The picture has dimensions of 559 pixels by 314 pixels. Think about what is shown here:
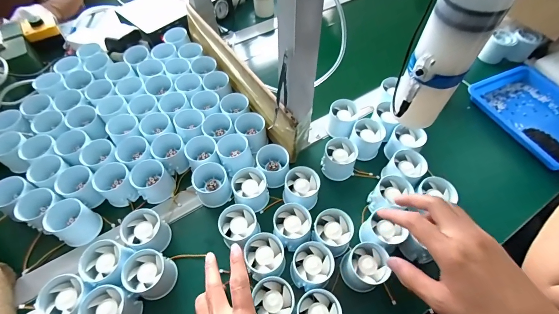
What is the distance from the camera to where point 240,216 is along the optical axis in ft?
1.351

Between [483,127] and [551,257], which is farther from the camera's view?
[483,127]

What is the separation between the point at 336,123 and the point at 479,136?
311mm

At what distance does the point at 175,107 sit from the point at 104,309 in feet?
1.116

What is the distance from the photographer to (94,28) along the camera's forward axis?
73.0 centimetres

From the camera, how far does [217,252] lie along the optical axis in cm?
42.8

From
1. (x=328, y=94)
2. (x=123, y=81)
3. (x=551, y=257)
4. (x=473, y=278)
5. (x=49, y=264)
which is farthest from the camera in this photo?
(x=328, y=94)

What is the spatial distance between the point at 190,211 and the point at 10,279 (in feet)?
0.803

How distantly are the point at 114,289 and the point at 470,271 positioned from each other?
15.07 inches

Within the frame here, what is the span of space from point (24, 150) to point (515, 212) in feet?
2.919

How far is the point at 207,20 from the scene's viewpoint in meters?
0.607

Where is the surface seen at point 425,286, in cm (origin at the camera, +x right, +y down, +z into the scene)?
(14.0, 12.4, 27.5)

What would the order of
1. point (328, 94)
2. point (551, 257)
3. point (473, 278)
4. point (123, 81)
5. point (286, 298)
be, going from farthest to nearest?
point (328, 94) > point (123, 81) > point (551, 257) > point (286, 298) > point (473, 278)

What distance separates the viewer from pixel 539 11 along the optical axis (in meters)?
0.604

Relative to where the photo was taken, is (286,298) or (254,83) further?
(254,83)

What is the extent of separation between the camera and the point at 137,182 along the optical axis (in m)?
0.451

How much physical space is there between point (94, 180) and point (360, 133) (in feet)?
1.420

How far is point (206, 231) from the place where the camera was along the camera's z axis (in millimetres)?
450

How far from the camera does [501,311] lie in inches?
9.23

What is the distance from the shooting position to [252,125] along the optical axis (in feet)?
1.689

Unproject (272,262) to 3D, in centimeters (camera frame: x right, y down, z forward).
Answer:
(-0.9, 13.9, 37.6)

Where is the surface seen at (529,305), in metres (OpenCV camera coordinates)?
(0.208, 0.124, 0.239)

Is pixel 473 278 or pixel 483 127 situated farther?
pixel 483 127
